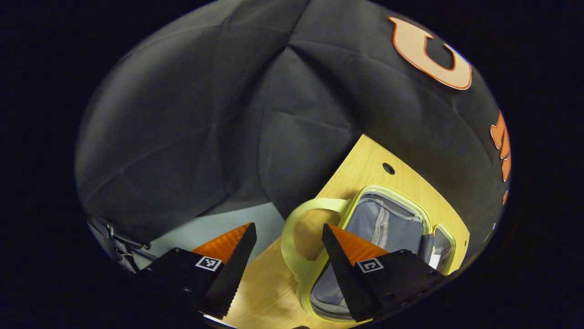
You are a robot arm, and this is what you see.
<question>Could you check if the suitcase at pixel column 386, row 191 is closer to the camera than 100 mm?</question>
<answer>no</answer>
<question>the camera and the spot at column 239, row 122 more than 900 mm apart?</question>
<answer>no</answer>
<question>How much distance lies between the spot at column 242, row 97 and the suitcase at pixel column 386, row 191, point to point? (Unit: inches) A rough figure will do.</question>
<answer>22 in</answer>
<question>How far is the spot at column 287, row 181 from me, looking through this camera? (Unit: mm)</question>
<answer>825 mm</answer>
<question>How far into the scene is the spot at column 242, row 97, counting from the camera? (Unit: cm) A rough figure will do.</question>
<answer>46 cm</answer>
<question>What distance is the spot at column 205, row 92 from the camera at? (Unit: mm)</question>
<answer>353 mm</answer>
